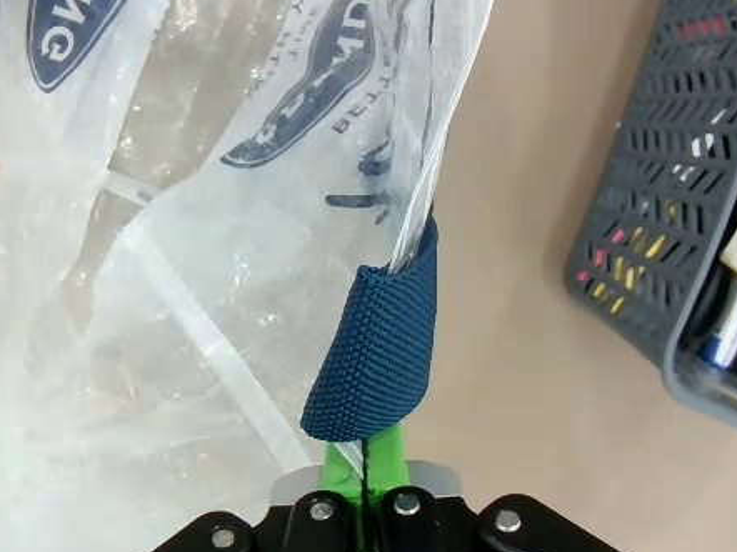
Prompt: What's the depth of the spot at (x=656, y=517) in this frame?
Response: Roughly 0.382 m.

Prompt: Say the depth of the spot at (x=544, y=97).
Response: 0.331 m or so.

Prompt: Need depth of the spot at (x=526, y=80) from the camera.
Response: The camera is 0.329 m from the spot at (x=526, y=80).

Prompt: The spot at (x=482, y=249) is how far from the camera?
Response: I'd estimate 0.335 m.

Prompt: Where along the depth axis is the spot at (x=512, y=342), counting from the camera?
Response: It's 0.345 m away.

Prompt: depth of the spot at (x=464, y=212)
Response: 0.331 m from the camera.

